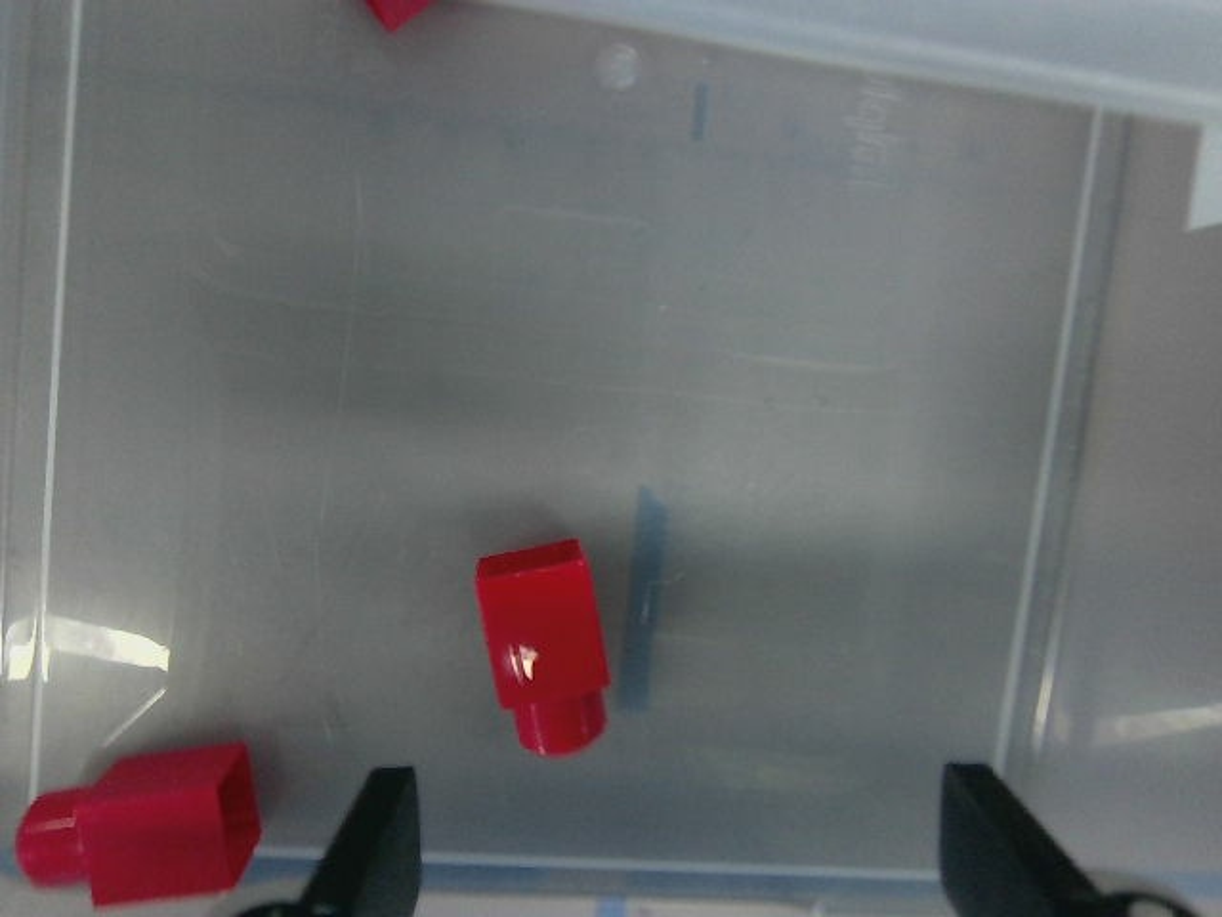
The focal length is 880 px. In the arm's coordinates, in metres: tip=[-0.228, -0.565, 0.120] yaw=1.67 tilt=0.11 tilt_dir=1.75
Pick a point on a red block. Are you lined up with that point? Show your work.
Red block: pixel (167, 822)
Spot straight below the gripper: (615, 609)
Error right in the image: about -0.124 m
Error up in the image: about -0.044 m
Image right, in the arm's axes = (cos(yaw), sin(yaw)) = (cos(1.67), sin(1.67)) = (-0.099, 0.995)
Image up, in the arm's axes = (-sin(yaw), cos(yaw)) = (-0.995, -0.099)
Move = error right * image right + error up * image up = -0.124 * (-0.099, 0.995) + (-0.044) * (-0.995, -0.099) = (0.056, -0.119) m
Goal = tip + move = (-0.228, -0.565) + (0.056, -0.119) = (-0.172, -0.684) m
Distance to move = sqrt(0.056^2 + (-0.119)^2) = 0.132 m
Lined up (within 0.02 m)? 0.132 >= 0.02, so no
